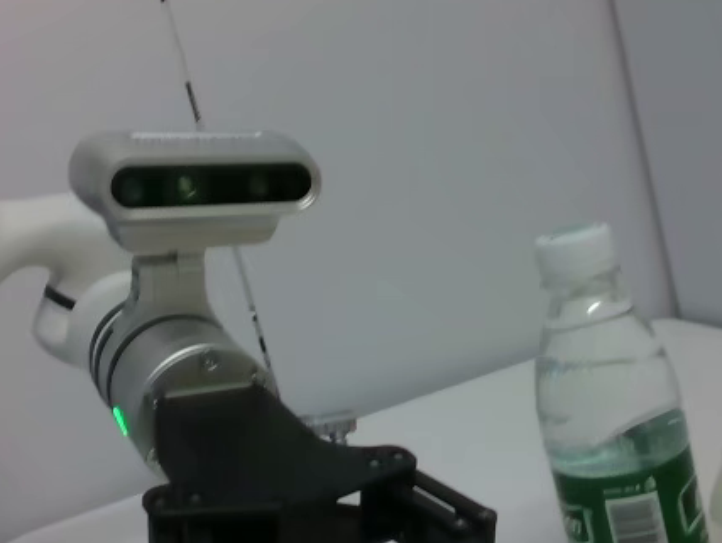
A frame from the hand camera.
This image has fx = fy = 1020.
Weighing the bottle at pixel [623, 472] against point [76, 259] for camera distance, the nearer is the bottle at pixel [623, 472].
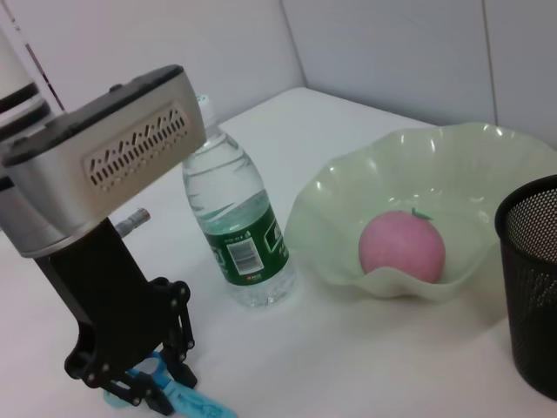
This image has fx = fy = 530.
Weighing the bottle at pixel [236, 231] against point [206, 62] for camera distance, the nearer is the bottle at pixel [236, 231].
